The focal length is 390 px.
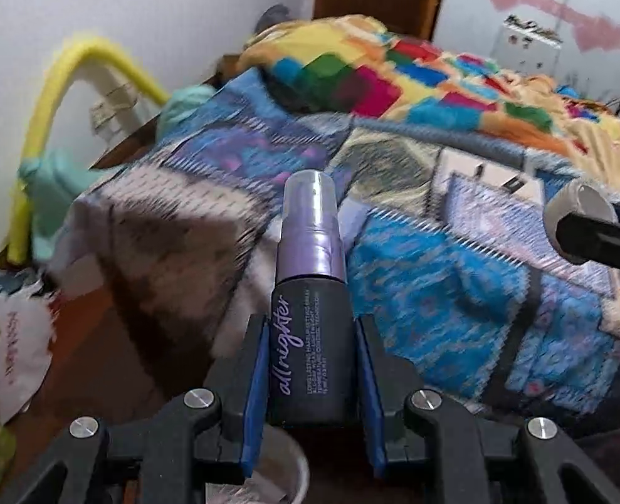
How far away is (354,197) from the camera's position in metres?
0.563

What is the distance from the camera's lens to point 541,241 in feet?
1.767

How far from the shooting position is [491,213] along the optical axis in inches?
22.54

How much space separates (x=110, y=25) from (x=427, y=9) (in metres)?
1.824

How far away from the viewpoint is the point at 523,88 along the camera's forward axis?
1.177 metres

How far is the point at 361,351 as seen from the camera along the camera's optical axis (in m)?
0.100

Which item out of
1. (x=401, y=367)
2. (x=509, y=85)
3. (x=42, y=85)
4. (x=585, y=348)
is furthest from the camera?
(x=509, y=85)

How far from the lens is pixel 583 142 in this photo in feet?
2.684

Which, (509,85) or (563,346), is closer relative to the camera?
(563,346)

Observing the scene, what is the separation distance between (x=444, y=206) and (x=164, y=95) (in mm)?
1126

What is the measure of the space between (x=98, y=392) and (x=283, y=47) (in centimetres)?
93.9

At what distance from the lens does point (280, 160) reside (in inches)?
22.34

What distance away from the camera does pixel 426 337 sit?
0.468 m

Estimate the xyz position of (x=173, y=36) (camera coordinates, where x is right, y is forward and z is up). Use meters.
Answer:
(-0.564, 1.322, 0.873)

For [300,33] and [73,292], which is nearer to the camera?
[73,292]

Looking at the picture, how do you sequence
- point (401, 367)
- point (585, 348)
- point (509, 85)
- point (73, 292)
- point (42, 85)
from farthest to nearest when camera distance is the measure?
point (509, 85), point (42, 85), point (73, 292), point (585, 348), point (401, 367)

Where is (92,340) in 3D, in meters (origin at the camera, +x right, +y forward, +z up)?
(-0.529, 0.815, -0.222)

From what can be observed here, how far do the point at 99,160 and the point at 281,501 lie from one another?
3.894ft

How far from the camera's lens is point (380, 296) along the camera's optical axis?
469 millimetres

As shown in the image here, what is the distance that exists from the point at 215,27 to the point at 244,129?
4.490 ft

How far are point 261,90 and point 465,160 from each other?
0.515 metres

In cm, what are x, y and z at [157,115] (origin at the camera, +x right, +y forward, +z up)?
(-62.4, 140.5, 54.6)

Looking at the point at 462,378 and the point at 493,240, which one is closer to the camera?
the point at 462,378
